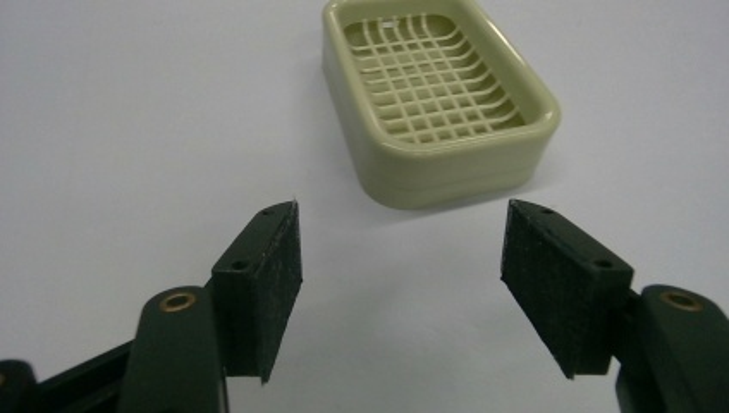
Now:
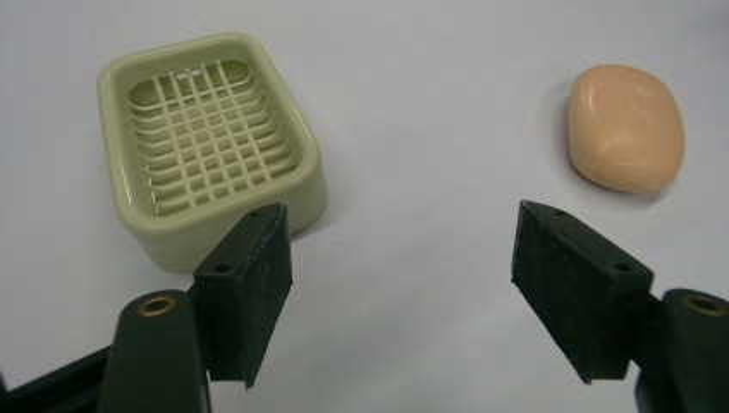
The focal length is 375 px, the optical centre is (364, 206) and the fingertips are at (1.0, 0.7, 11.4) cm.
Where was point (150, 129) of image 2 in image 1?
[363, 68]
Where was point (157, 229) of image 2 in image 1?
[400, 151]
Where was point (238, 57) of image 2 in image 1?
[443, 12]
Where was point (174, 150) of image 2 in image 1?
[390, 89]
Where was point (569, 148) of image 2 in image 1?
out of view
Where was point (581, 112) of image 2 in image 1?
out of view
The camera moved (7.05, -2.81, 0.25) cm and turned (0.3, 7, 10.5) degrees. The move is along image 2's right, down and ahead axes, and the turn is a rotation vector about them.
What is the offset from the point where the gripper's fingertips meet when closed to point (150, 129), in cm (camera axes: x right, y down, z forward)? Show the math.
In image 1: (363, 68)
Lens distortion: small
Corrected for the turn = (363, 68) rotated by (-0.3, -7, -10.5) degrees = (292, 75)
Disparity in x = 292 − 150 = 142 px
Pixels from centre = 292 − 364 = -72 px
Depth = (focal length × move right − pixels from centre × move ahead) ÷ disparity = (375 × 7.05 − (-72) × 0.25) ÷ 142 = (2643.75 − (-18)) ÷ 142 = 2661.75 ÷ 142 = 18.7 cm
Right of the camera = (x − centre x) × depth ÷ focal length = (150 − 364) × 18.7 ÷ 375 = -10.7 cm
Down from the camera = (y − centre y) × depth ÷ focal length = (129 − 206) × 18.7 ÷ 375 = -3.8 cm
Offset = (right, down, depth) − fingertips = (-10.7, -3.8, 18.7) − (1.0, 0.7, 11.4) = (-11.7, -4.5, 7.3) cm
Between the fingers? no
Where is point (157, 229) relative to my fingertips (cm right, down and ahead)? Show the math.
In image 1: (400, 151)
Lens distortion: small
Corrected for the turn = (400, 151) rotated by (-0.3, -7, -10.5) degrees = (344, 152)
Disparity in x = 344 − 157 = 187 px
Pixels from centre = 344 − 364 = -20 px
Depth = (focal length × move right − pixels from centre × move ahead) ÷ disparity = (375 × 7.05 − (-20) × 0.25) ÷ 187 = (2643.75 − (-5)) ÷ 187 = 2648.75 ÷ 187 = 14.2 cm
Right of the camera = (x − centre x) × depth ÷ focal length = (157 − 364) × 14.2 ÷ 375 = -7.8 cm
Down from the camera = (y − centre y) × depth ÷ focal length = (229 − 206) × 14.2 ÷ 375 = 0.9 cm
Offset = (right, down, depth) − fingertips = (-7.8, 0.9, 14.2) − (1.0, 0.7, 11.4) = (-8.8, 0.2, 2.8) cm
Between the fingers? no
